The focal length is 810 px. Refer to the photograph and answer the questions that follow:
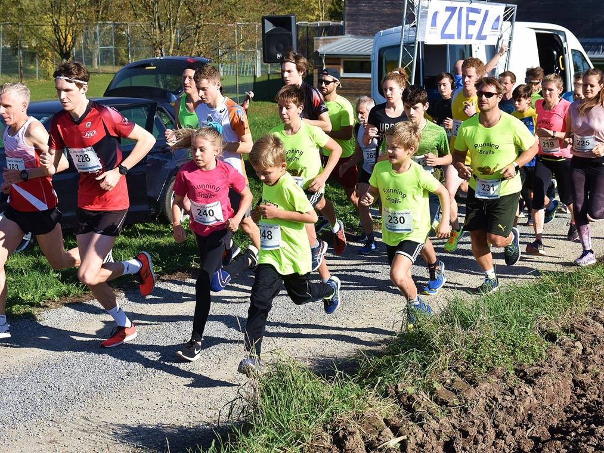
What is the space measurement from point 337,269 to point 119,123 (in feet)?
10.2

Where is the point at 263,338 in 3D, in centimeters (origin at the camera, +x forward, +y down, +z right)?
(617, 85, -29)

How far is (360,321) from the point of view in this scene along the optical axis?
656 cm

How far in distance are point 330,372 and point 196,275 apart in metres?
3.02

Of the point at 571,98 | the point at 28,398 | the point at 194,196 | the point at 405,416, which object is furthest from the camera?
the point at 571,98

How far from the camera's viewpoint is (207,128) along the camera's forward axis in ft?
19.7

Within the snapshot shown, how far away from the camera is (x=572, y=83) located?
52.6 ft

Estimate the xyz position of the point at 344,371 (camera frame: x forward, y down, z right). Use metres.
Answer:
(5.37, 0.95, 0.28)

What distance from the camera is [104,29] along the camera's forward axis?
35.5m

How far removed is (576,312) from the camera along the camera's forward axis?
568 cm

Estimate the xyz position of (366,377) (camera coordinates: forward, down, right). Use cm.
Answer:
(482, 89, 38)

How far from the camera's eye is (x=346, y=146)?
9.21 m

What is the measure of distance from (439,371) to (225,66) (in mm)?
29916

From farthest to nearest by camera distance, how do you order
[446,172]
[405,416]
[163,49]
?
[163,49] > [446,172] > [405,416]

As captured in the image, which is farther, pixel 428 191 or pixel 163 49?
pixel 163 49

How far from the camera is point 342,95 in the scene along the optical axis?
35.4 m

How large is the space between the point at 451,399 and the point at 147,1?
77.8 ft

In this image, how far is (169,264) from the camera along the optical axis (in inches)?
327

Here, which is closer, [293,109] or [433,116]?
[293,109]

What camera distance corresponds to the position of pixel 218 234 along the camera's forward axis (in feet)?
20.0

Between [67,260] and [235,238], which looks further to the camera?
[235,238]

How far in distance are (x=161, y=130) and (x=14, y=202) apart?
412 centimetres

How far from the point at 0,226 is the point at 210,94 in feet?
7.05
